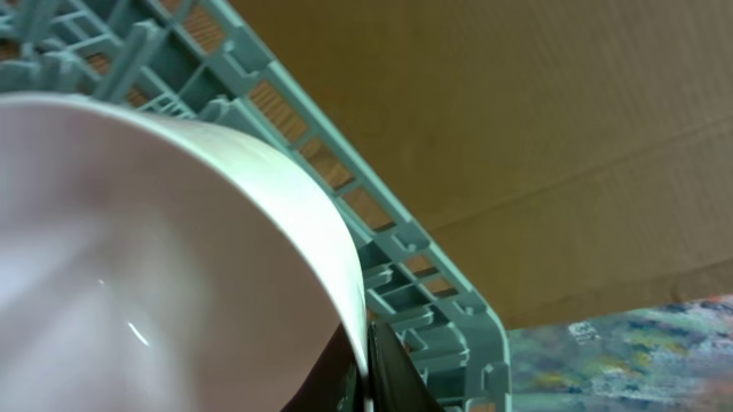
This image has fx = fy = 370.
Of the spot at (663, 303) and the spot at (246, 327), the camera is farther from the spot at (663, 303).
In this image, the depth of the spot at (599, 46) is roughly 12 in.
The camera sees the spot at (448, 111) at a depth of 15 in.
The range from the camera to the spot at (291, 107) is 11 in.
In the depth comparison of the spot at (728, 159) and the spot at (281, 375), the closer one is the spot at (281, 375).
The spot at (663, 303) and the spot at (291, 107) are 19 in apart.
